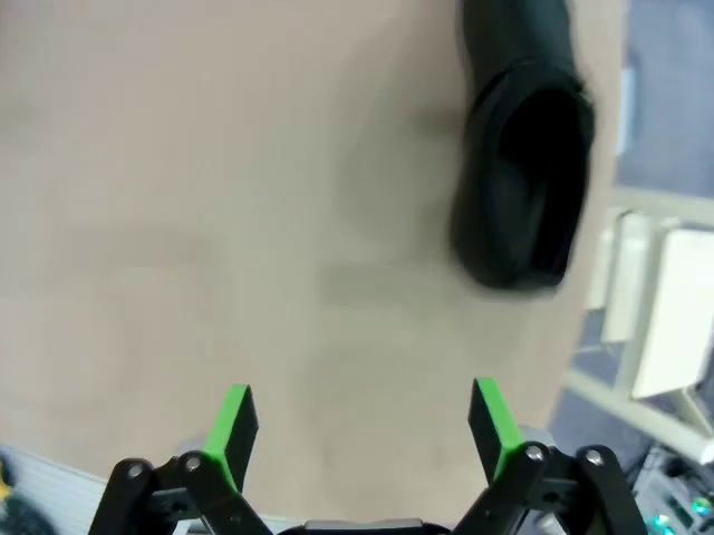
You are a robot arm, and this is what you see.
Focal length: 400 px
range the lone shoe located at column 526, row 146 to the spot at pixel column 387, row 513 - 35.0 centimetres
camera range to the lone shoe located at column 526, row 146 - 20.1 centimetres
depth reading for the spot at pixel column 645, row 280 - 57.8 centimetres
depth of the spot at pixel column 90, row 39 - 23.8 centimetres
